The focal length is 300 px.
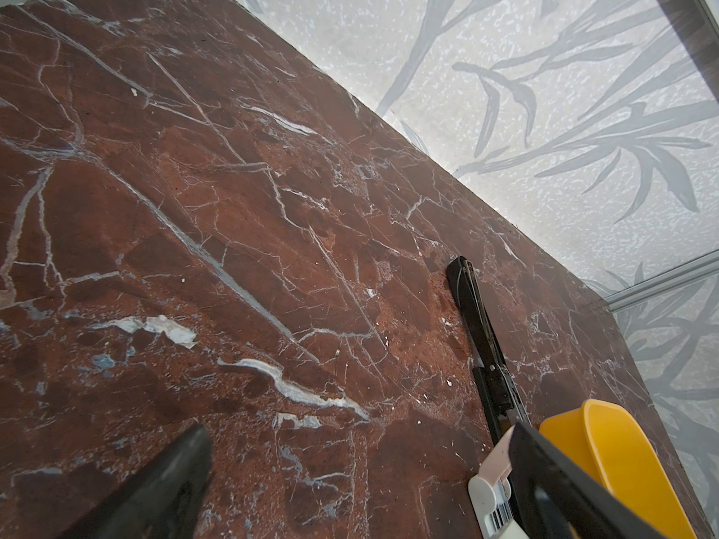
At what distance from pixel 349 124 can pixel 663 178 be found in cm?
64.7

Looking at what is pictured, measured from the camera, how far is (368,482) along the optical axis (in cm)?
22.7

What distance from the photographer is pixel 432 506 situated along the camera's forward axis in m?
0.246

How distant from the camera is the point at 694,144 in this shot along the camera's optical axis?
55.9 cm

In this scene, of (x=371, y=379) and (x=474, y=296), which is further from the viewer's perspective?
(x=474, y=296)

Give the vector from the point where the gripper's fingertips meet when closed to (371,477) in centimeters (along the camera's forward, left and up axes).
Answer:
(13.6, -1.0, -9.7)

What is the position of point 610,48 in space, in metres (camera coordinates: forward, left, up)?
(0.475, -0.394, 0.326)

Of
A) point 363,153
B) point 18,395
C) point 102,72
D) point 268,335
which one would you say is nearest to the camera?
point 18,395

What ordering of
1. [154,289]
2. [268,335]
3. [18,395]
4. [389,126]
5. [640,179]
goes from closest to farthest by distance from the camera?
[18,395], [154,289], [268,335], [389,126], [640,179]

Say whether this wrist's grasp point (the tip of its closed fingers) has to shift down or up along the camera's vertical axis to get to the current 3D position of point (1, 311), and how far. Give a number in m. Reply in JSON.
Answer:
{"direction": "up", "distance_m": 0.030}

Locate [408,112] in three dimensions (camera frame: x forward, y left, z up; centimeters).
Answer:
(57.6, -9.2, 28.0)

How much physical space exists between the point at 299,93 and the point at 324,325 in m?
0.327

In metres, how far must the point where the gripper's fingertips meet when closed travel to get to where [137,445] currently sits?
0.145

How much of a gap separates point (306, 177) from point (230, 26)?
24.5 centimetres

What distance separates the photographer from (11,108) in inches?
8.18

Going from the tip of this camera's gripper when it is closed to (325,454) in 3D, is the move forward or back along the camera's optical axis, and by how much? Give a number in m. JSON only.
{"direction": "forward", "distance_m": 0.124}

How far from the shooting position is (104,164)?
226 mm

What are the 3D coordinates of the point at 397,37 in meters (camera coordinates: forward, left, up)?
(0.495, -0.062, 0.355)

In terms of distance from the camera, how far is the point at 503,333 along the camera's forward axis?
0.436 metres

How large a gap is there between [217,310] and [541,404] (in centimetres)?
41.8

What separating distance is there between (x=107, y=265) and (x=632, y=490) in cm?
59.9

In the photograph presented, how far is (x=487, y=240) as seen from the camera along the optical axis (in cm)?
55.9

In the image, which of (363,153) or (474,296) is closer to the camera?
(474,296)

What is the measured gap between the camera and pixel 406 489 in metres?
0.241

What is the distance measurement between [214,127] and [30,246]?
7.18 inches

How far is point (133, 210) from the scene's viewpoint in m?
0.222

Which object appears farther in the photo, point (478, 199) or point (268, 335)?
point (478, 199)
